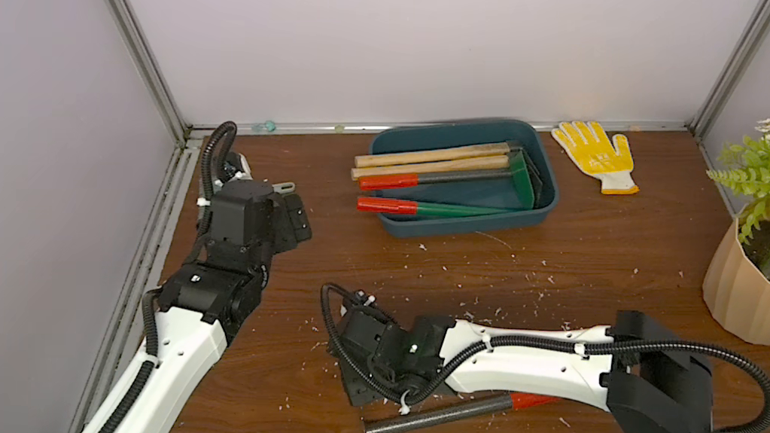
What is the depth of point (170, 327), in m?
0.513
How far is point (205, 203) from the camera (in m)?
0.581
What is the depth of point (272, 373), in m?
0.888
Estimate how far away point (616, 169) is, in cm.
114.5
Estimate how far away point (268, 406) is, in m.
0.857
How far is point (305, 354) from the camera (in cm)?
91.0
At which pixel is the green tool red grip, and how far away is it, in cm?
(523, 189), 105.3 cm
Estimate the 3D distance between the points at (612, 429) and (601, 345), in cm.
42.8
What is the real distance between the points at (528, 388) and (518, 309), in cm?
42.8
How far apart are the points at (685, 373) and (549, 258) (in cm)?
53.2
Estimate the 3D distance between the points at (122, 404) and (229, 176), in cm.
28.0
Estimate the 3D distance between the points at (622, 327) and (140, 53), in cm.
100.4
